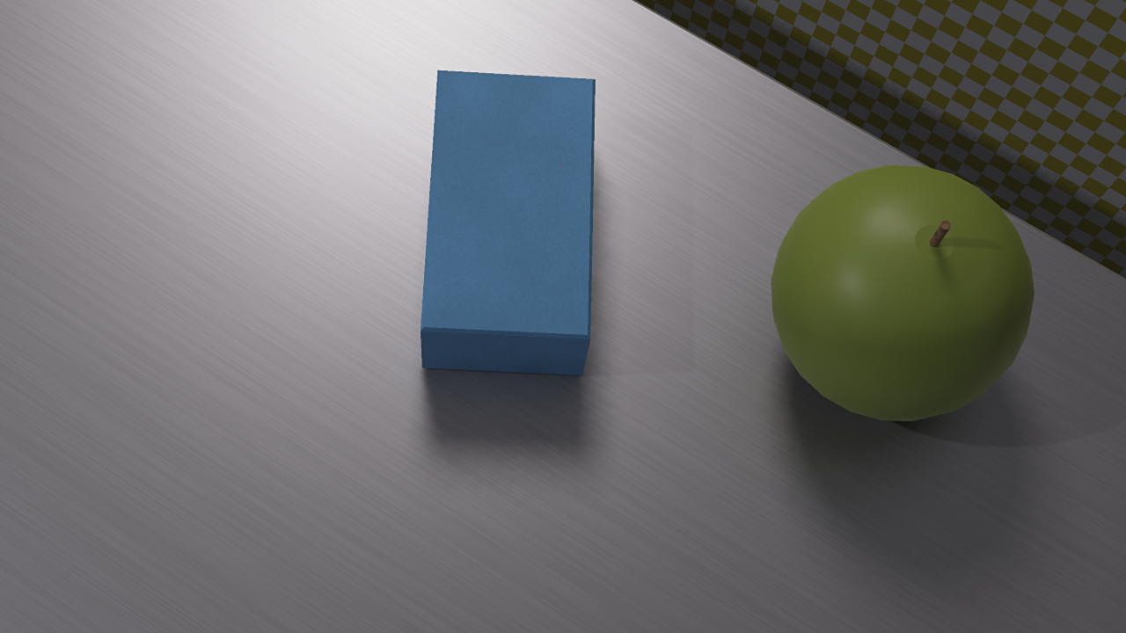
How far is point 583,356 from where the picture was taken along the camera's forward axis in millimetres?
424

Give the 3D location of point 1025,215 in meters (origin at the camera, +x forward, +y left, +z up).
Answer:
(0.935, -0.279, 0.061)

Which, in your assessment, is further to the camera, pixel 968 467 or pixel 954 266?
pixel 968 467

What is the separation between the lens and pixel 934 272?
1.274 feet

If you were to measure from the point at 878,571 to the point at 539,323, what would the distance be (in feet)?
0.378

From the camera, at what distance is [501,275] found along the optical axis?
0.417 metres

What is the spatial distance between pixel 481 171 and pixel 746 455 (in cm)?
10.8

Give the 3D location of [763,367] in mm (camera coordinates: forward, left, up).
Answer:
(444, -57, -14)

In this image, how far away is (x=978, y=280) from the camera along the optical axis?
0.390 m

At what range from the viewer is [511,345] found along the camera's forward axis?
418mm

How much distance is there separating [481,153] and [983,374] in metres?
0.147

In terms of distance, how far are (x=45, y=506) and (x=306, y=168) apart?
12.2cm

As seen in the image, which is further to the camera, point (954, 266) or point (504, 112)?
point (504, 112)

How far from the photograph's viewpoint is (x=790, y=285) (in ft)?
1.333

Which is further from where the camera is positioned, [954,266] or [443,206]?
[443,206]

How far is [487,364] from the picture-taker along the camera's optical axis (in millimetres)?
432

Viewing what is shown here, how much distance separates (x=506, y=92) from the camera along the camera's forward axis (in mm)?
439

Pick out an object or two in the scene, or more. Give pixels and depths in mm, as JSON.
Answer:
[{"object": "block", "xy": [509, 224], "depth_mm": 423}]
